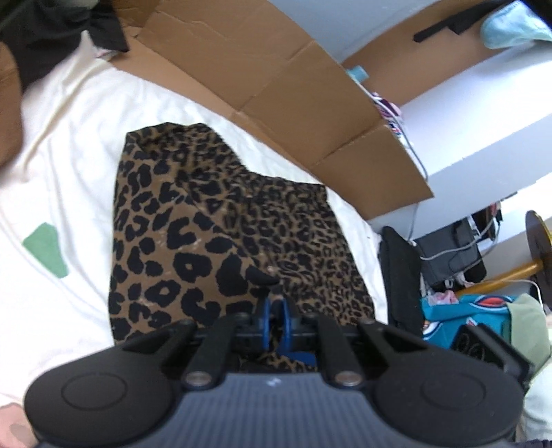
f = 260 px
Question: Tell me the distance from the viewpoint to point <131, 138>. Roughly is fine.
Answer: 257 mm

Question: Tell me the distance from the viewpoint to point <470, 210>. Roughly is fine.
Answer: 603 mm

Question: Tell me the distance from the viewpoint to point <394, 264>. Roughly is fine.
Answer: 641 mm

Question: Tell me the distance from the viewpoint to point <350, 87>. Roughly is fine.
Answer: 423 mm

Question: Tell me the distance from the viewpoint to point <427, 171>. Roughly is fine.
Answer: 568 mm

Question: Tell me the distance from the viewpoint to point <425, 219>. Roughly is fine.
Answer: 664 mm

